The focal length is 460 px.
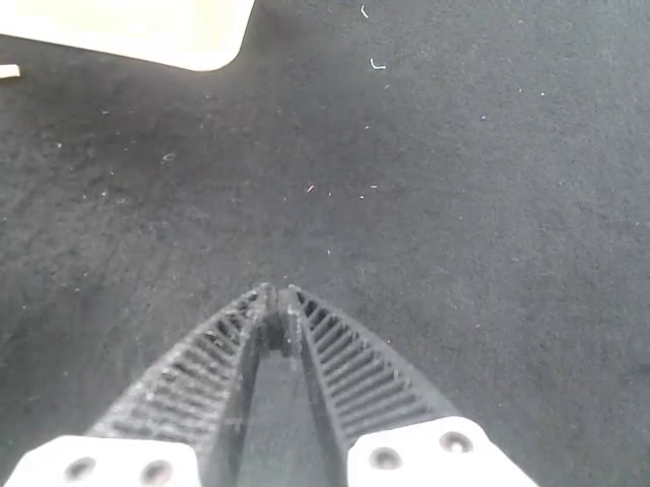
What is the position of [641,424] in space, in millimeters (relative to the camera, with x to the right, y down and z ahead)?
(113, 66, 161)

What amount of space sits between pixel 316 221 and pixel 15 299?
112mm

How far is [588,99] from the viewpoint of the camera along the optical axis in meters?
0.216

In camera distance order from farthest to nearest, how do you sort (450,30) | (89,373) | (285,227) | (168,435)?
(450,30) → (285,227) → (89,373) → (168,435)

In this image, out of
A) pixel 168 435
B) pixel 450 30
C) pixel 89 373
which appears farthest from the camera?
pixel 450 30

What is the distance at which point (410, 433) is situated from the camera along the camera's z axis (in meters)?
0.082

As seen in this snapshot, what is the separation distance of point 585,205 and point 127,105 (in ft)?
0.651

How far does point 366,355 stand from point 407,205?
0.098 m

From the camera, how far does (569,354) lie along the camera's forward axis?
16.9 centimetres

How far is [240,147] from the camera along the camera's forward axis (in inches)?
7.64

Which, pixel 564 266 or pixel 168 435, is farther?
pixel 564 266

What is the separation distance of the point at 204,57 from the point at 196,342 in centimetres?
14.9

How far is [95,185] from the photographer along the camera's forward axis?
18.3 cm

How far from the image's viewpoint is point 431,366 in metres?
0.164

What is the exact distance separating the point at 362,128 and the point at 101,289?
123 millimetres

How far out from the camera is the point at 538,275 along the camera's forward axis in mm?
180

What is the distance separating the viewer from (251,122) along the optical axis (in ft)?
0.654

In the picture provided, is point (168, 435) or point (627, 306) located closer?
point (168, 435)

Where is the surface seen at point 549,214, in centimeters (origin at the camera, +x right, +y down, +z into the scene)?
(9.5, -0.9, 19.1)

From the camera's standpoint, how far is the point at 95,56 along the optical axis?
0.207 metres

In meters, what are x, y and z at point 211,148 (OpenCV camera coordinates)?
(-0.045, -0.037, 0.193)

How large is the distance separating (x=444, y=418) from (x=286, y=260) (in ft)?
0.329

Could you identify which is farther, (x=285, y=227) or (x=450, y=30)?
(x=450, y=30)
